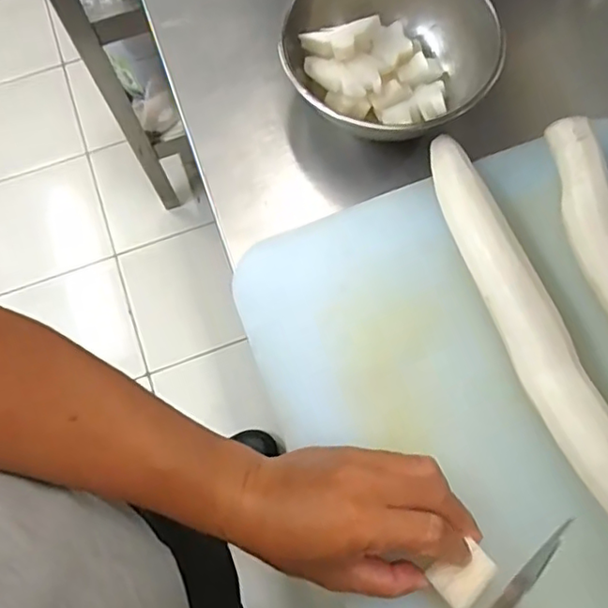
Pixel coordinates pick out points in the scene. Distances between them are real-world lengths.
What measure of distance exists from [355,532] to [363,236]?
20.1 centimetres

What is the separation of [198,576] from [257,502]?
2.170ft

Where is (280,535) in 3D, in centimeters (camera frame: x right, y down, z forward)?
(-1.3, 12.6, 33.0)

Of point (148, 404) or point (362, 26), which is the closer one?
point (148, 404)

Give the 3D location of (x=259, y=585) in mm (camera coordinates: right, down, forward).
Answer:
(-84, 537, 1167)

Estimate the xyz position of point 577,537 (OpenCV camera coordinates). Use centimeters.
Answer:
(17.0, 14.4, 36.7)

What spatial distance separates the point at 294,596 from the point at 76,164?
3.801 feet

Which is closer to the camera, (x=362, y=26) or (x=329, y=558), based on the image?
(x=329, y=558)

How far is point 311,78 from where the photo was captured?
48.7 cm

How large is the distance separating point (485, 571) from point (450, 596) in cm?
2.4

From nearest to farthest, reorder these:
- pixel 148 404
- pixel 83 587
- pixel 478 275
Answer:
pixel 83 587 < pixel 148 404 < pixel 478 275

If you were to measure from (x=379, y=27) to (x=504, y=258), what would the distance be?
0.738ft

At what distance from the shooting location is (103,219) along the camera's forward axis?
1.514 m

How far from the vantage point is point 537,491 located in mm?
378

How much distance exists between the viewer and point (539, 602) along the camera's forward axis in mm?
356

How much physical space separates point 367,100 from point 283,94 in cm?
8.0

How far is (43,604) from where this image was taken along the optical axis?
0.871 ft

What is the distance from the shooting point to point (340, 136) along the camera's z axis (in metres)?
0.507

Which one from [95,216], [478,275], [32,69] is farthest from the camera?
[32,69]

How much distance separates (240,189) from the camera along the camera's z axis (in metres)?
0.509

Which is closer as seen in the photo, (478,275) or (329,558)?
(329,558)

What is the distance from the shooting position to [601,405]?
0.340m

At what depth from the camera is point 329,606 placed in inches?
45.95
